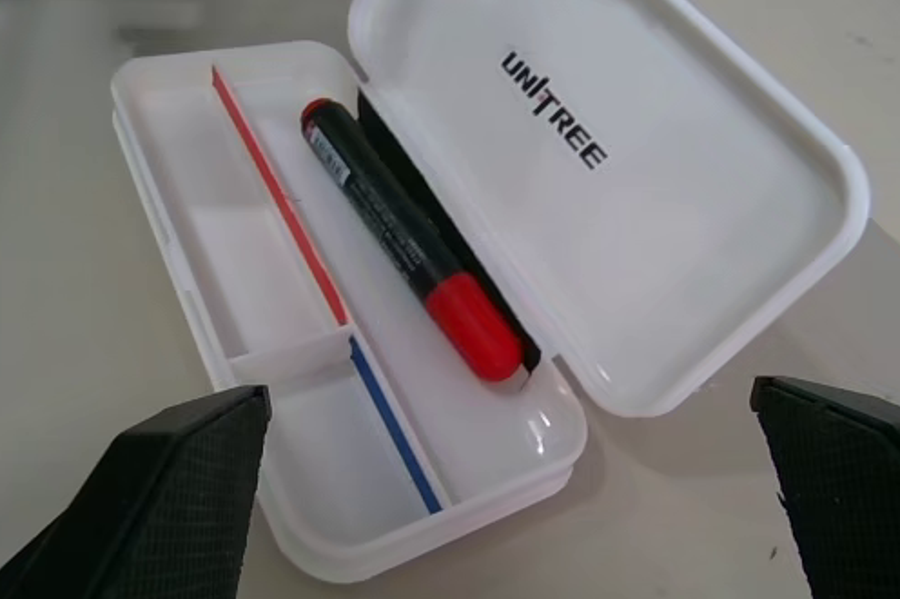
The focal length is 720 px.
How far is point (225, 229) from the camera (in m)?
0.228
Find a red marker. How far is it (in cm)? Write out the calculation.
Pixel: (452, 294)
Opposite edges: (391, 255), (430, 226)
Span in the image = √((430 - 391)² + (255 - 226)²) = 49 px
Physical span ≈ 1.5 cm
Distance from the camera = focal length × physical span / span in the image = 720 × 1.5 / 49 = 22.0 cm
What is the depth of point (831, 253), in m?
0.150
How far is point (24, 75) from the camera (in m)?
0.256
